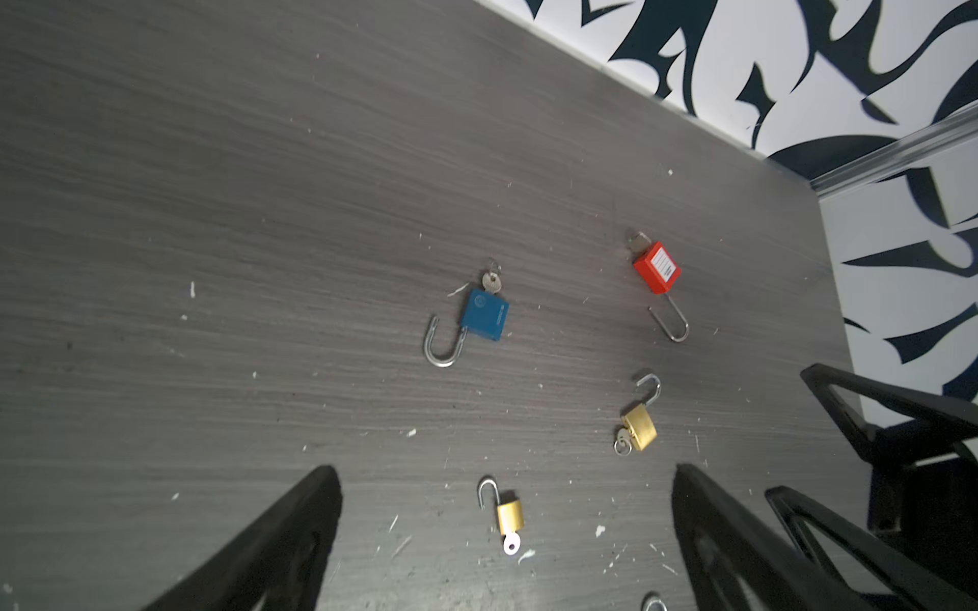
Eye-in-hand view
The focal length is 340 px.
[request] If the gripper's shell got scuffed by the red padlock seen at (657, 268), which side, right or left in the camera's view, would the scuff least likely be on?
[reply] Left
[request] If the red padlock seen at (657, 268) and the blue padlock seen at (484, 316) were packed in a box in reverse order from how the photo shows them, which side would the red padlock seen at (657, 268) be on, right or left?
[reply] Left
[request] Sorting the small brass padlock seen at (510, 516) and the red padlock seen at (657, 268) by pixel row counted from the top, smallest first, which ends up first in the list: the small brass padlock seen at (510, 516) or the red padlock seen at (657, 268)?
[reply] The red padlock
